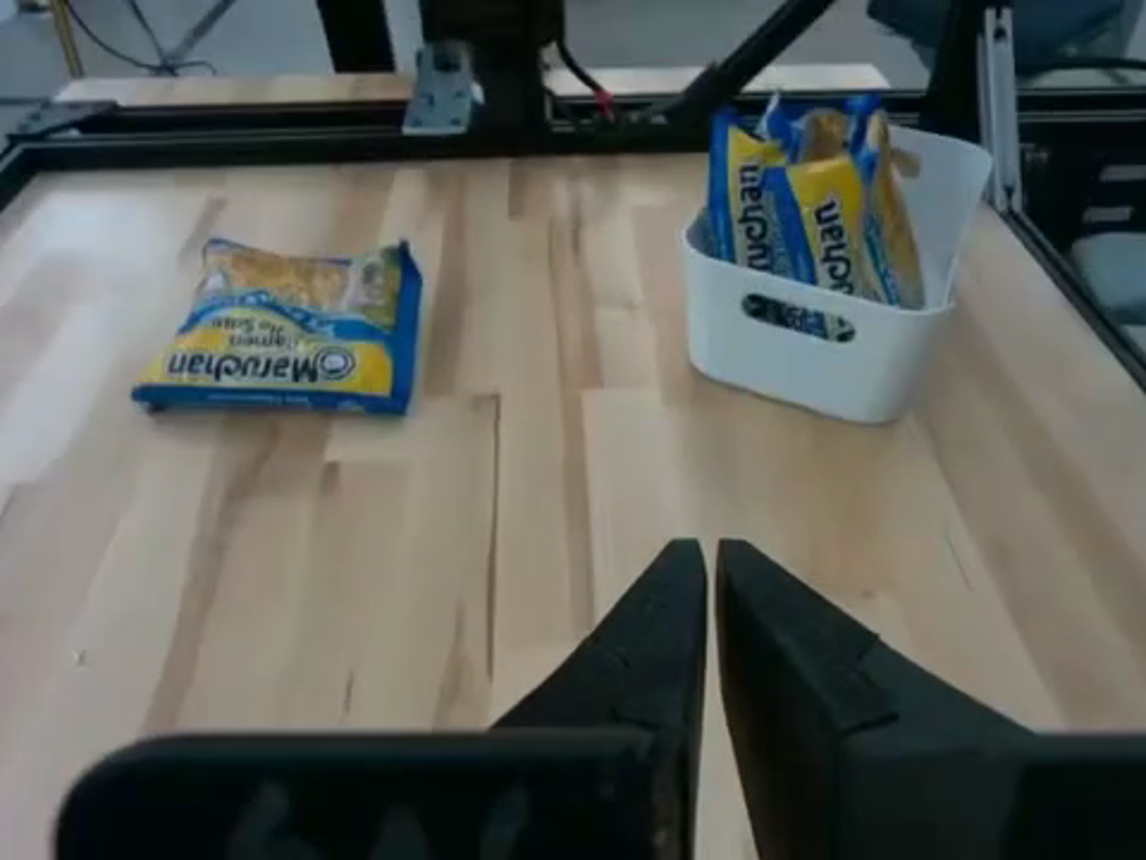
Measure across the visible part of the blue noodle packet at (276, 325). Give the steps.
Actual span ≈ 12.1 cm
Endpoints: (181, 323), (417, 328)
Span in pixels = √((417 - 181)² + (328 - 323)²) = 236 px
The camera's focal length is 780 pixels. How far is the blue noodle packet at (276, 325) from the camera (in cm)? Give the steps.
Depth = focal length × actual span / span in pixels = 780 × 12.1 / 236 = 40.0 cm
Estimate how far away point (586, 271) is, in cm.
50.4
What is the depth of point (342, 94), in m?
0.669
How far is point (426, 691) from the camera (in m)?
0.302
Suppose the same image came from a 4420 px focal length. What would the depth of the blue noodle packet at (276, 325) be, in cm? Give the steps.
Depth = focal length × actual span / span in pixels = 4420 × 12.1 / 236 = 226.6 cm
